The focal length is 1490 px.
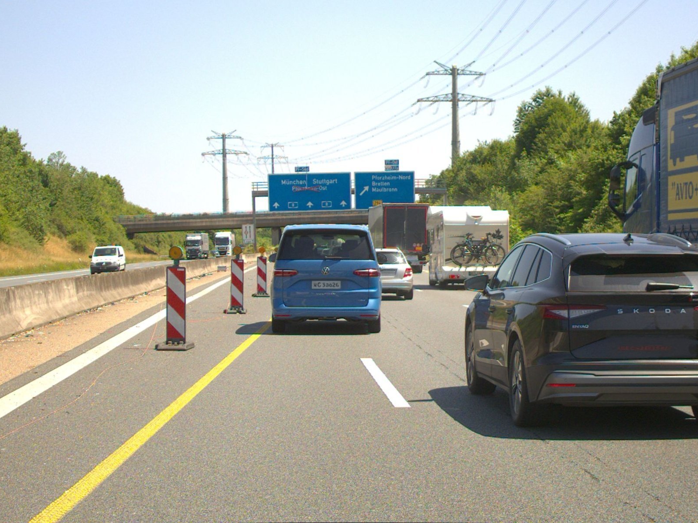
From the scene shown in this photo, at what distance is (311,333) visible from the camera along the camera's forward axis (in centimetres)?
2558

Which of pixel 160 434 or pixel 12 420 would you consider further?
pixel 12 420

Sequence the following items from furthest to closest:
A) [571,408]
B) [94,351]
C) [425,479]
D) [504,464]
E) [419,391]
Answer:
[94,351] > [419,391] > [571,408] > [504,464] > [425,479]

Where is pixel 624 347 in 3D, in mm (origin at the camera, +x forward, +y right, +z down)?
(11163, 2062, 639)

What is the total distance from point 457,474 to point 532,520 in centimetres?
161

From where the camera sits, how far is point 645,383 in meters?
11.1

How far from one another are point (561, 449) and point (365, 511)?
300cm

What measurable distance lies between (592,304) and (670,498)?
7.84 ft

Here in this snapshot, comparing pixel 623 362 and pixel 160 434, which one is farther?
pixel 160 434

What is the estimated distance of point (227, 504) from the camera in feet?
29.1

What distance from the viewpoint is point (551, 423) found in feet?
38.3

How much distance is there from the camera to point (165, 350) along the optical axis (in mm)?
21250

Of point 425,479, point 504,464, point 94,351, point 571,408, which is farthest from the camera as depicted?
point 94,351

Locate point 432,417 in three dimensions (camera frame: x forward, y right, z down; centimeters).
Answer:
(1322, 74, 137)

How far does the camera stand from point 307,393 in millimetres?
15401

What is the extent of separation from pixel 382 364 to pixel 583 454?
8289 millimetres

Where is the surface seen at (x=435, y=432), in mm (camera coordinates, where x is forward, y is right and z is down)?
(12137, 699, 1380)

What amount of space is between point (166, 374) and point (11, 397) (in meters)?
2.94

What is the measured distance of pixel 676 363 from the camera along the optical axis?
1112cm

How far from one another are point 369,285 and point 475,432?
1263cm

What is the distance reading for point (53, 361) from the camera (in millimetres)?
19415

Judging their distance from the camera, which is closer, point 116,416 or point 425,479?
point 425,479

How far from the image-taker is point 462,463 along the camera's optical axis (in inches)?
415
